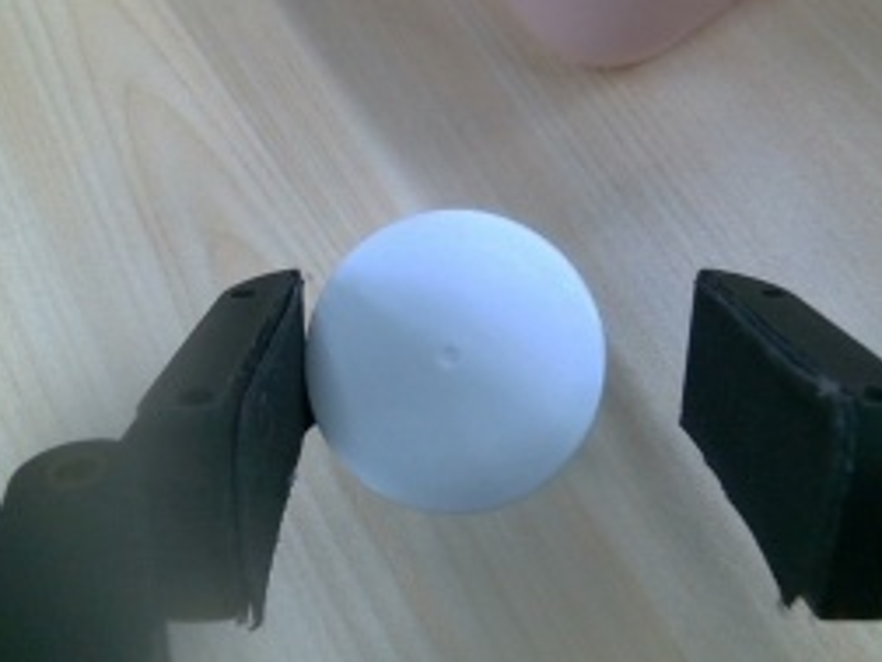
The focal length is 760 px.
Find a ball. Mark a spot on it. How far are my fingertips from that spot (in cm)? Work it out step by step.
Where the fingertips would meet: pixel (489, 323), depth: about 11.2 cm
Ball: pixel (453, 334), depth: about 8.9 cm
Ahead = object depth - fingertip depth = 8.9 - 11.2 = -2.3 cm
Right of the fingertips: about -0.6 cm
Down from the fingertips: about 0.0 cm
Distance = sqrt(ahead^2 + right^2 + down^2) = sqrt((-2.3)^2 + (-0.6)^2 + 0.0^2) = 2.4 cm
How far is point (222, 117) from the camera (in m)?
0.174
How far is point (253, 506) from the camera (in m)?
0.075
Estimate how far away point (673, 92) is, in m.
0.158
